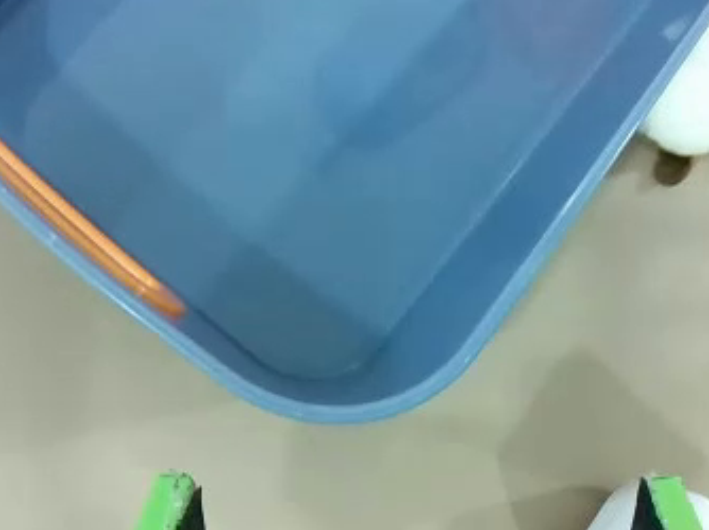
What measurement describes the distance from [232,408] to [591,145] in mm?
140

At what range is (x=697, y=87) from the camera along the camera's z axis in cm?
23.4

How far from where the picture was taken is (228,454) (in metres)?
0.247

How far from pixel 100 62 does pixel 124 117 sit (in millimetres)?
23

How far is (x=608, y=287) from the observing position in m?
0.271

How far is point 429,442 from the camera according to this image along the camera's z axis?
0.837ft

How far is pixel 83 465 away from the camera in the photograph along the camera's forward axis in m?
0.241

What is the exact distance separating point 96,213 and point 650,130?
0.191m

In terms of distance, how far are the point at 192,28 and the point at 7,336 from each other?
123mm

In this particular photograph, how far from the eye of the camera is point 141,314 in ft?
0.532

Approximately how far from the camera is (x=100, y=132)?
24.9 cm

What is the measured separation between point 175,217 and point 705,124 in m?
0.182

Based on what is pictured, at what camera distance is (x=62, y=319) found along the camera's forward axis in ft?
0.809

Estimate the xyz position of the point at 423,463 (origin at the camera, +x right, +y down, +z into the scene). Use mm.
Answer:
(23, 67, 254)

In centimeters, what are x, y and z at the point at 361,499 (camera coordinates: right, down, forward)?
(0.2, 7.8, 24.9)

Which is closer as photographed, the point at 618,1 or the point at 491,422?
the point at 491,422

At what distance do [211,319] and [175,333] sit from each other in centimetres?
8.1

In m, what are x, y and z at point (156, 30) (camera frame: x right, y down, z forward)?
(-0.070, -0.082, 0.256)

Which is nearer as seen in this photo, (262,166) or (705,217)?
(262,166)

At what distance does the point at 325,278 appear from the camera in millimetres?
248

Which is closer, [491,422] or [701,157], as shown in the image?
[491,422]
